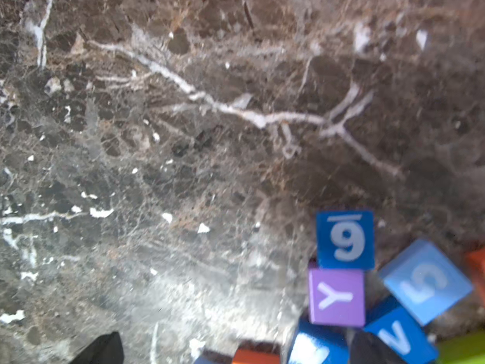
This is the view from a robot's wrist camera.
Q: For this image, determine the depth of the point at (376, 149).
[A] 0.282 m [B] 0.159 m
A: B
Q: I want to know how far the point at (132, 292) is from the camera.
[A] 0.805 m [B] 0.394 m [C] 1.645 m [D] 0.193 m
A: D
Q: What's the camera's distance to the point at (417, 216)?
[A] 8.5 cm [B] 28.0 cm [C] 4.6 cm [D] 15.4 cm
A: D
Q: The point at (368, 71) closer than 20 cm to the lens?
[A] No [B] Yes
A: B
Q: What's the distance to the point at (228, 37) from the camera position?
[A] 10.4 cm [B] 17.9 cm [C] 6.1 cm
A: B
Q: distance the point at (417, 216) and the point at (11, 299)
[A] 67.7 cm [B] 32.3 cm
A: B
